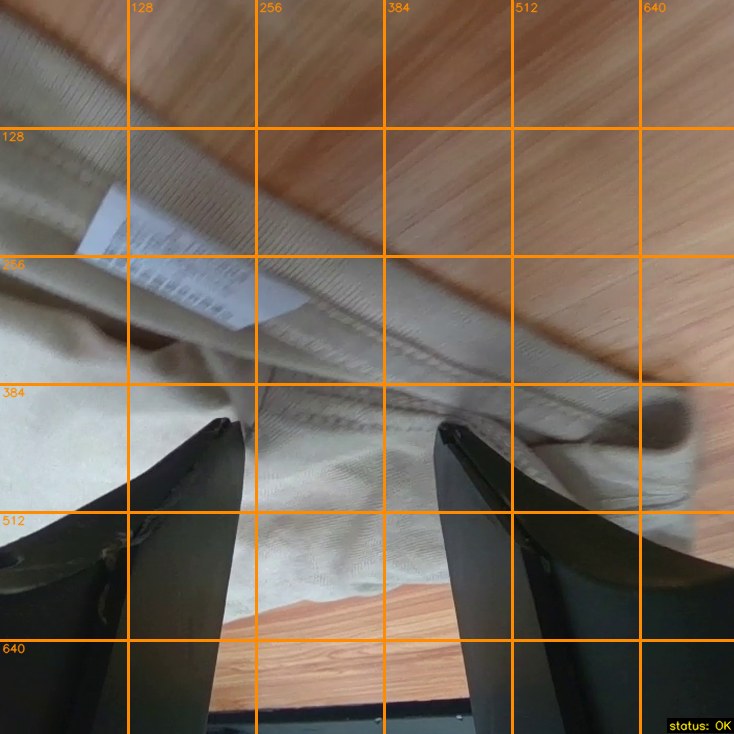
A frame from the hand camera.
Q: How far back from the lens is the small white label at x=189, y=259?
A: Roughly 12.0 cm
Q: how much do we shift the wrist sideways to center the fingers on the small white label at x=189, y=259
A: Left: 2.6 cm
